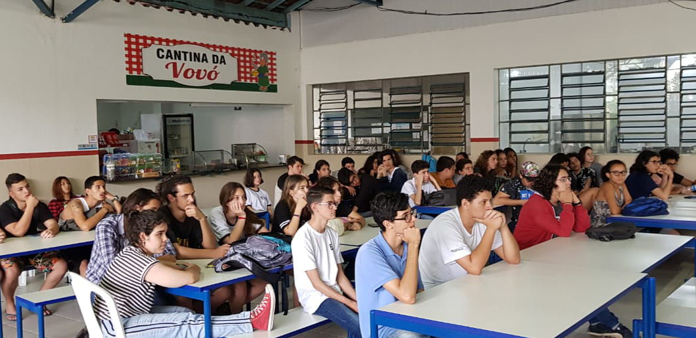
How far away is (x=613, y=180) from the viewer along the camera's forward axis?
5234 millimetres

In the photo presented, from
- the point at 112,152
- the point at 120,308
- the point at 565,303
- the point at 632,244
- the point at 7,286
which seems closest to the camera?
the point at 565,303

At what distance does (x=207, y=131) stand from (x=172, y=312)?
7.60 m

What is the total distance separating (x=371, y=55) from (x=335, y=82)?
2.52 feet

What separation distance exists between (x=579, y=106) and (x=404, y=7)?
2766mm

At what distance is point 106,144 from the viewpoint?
8.27 m

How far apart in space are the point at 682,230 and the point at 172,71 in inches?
241

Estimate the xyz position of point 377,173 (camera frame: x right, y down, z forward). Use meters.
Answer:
(0.34, 0.05, 7.68)

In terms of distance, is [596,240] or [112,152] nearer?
[596,240]

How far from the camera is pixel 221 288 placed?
153 inches

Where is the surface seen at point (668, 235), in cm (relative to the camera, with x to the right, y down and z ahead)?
(201, 42, 416)

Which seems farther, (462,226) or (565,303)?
(462,226)

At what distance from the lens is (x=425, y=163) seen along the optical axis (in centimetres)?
642

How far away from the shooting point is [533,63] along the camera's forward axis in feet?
26.5

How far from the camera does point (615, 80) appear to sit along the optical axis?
25.0 feet

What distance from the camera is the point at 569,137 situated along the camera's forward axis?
8011 millimetres

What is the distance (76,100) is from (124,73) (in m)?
0.70

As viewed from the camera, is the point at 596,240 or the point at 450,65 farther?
the point at 450,65

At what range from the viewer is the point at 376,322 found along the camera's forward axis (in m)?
2.51

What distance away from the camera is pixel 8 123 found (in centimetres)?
669

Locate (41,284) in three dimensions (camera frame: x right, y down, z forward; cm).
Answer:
(-282, 106, 608)

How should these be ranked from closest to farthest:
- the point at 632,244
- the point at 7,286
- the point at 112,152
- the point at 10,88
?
the point at 632,244, the point at 7,286, the point at 10,88, the point at 112,152

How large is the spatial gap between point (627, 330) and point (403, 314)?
2.20 metres
